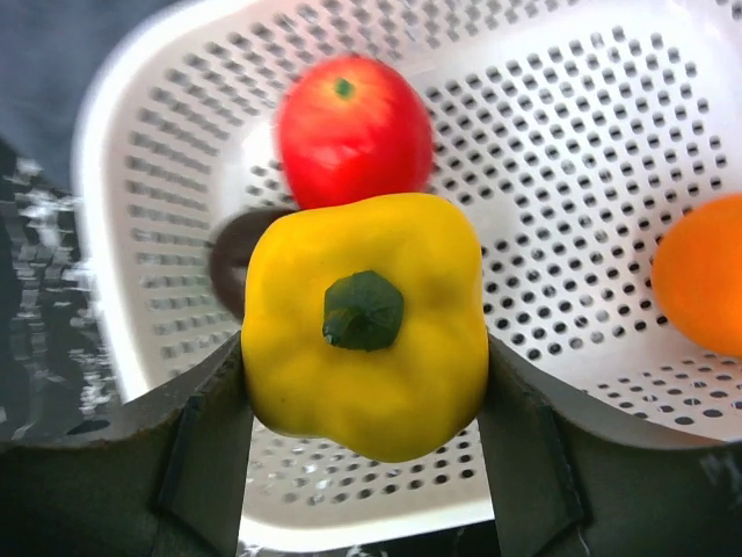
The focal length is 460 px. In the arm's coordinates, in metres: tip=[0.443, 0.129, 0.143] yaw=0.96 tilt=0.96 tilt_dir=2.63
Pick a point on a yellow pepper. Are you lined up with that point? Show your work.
Yellow pepper: at (365, 313)
Going straight down, the gripper lands at: (370, 342)
Error right in the image ≈ 0.006 m
Error up in the image ≈ 0.009 m
Image right, in the arm's axes = (cos(yaw), sin(yaw)) = (cos(0.96), sin(0.96)) = (0.574, 0.819)
Image up, in the arm's axes = (-sin(yaw), cos(yaw)) = (-0.819, 0.574)
Move = error right × image right + error up × image up = 0.006 × (0.574, 0.819) + 0.009 × (-0.819, 0.574) = (-0.004, 0.010) m
Goal = tip + move = (0.443, 0.129) + (-0.004, 0.010) = (0.439, 0.139) m
Distance to move = √((-0.004)² + 0.010²) = 0.011 m
Lined up (within 0.02 m)? 0.011 < 0.02, so yes
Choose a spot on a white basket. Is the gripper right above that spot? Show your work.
White basket: at (580, 174)
Going straight down, the gripper lands at: (370, 342)
Error right in the image ≈ 0.101 m
Error up in the image ≈ 0.088 m
Image right, in the arm's axes = (cos(yaw), sin(yaw)) = (cos(0.96), sin(0.96)) = (0.574, 0.819)
Image up, in the arm's axes = (-sin(yaw), cos(yaw)) = (-0.819, 0.574)
Move = error right × image right + error up × image up = 0.101 × (0.574, 0.819) + 0.088 × (-0.819, 0.574) = (-0.014, 0.133) m
Goal = tip + move = (0.443, 0.129) + (-0.014, 0.133) = (0.429, 0.262) m
Distance to move = √((-0.014)² + 0.133²) = 0.134 m
Lined up (within 0.02 m)? 0.134 ≥ 0.02, so no
